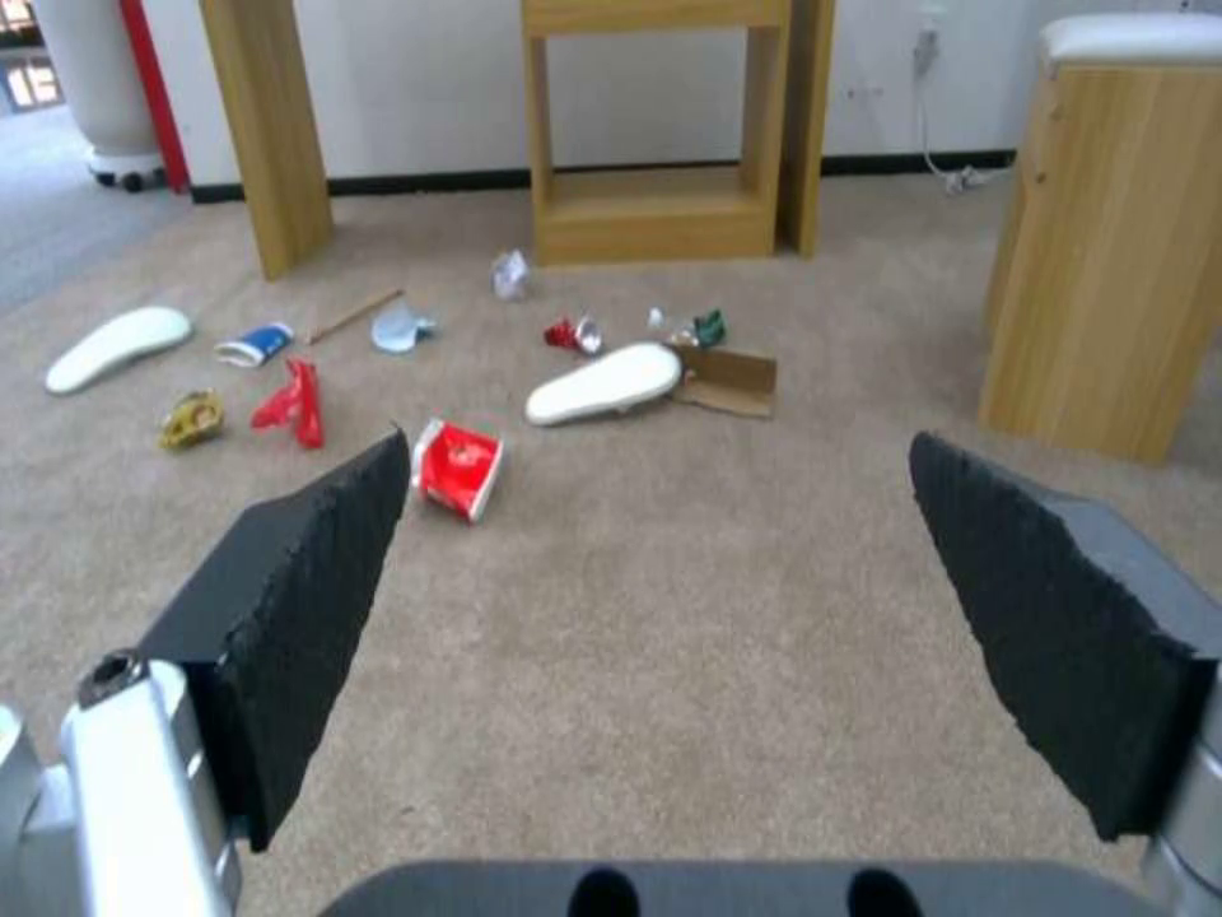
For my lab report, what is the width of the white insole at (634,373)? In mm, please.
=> About 81 mm across.
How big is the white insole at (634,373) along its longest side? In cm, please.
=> I'd say 25.4 cm.
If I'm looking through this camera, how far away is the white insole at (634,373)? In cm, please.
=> Looks like 98.8 cm.
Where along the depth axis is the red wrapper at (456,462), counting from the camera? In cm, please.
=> The camera is 84.9 cm from the red wrapper at (456,462).
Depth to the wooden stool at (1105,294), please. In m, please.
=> Roughly 0.807 m from the viewpoint.
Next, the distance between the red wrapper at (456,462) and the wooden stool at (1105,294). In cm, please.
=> Estimated: 89.0 cm.
